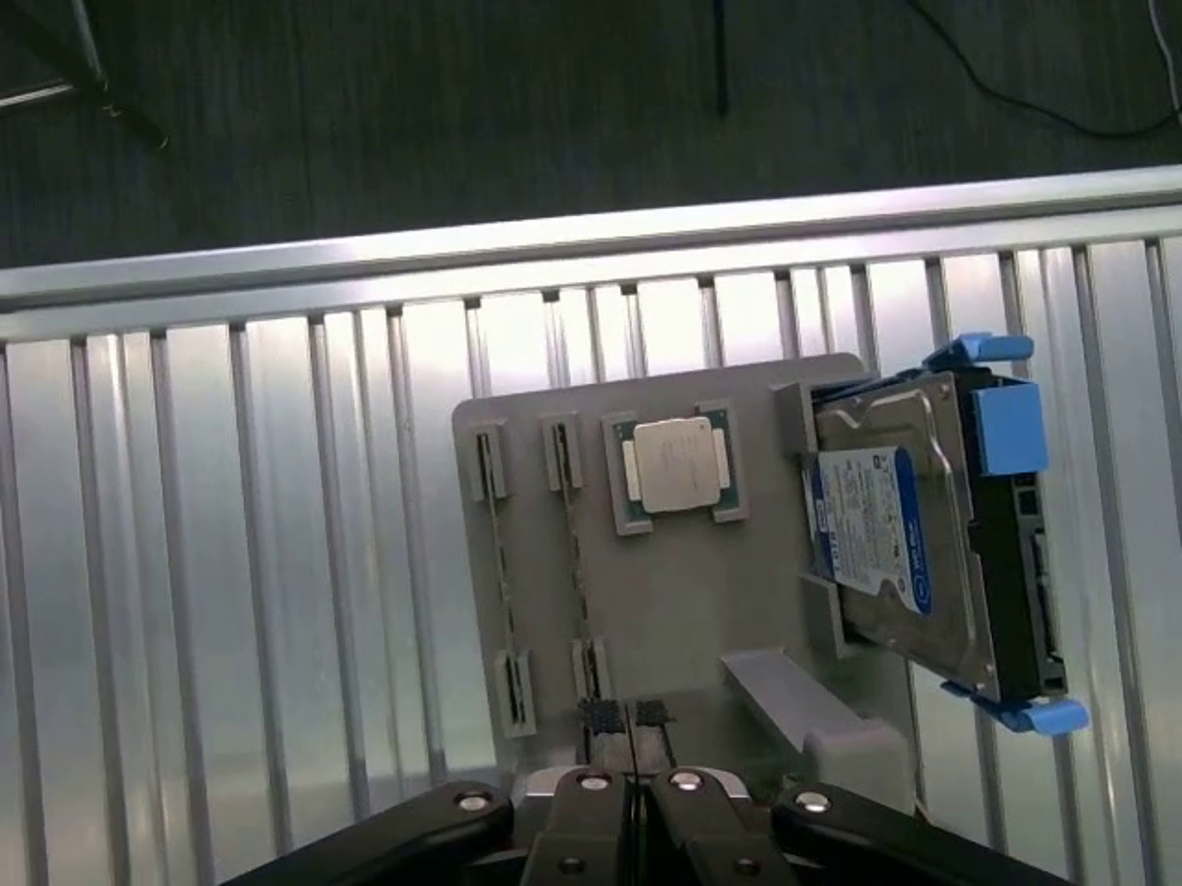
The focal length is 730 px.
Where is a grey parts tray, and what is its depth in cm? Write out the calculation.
Position in the image: (684, 589)
Edge pixels: (477, 602), (808, 557)
Span in pixels = sqrt((808 - 477)^2 + (602 - 557)^2) = 334 px
Physical span ≈ 16.5 cm
Depth = focal length * physical span / span in pixels = 730 * 16.5 / 334 = 36.1 cm
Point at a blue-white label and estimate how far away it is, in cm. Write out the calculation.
Position in the image: (863, 502)
Edge pixels: (856, 452), (875, 594)
Span in pixels = sqrt((875 - 856)^2 + (594 - 452)^2) = 143 px
Physical span ≈ 5.7 cm
Depth = focal length * physical span / span in pixels = 730 * 5.7 / 143 = 29.1 cm
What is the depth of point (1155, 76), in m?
1.29
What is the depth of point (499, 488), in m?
0.34
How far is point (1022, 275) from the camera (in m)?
0.38
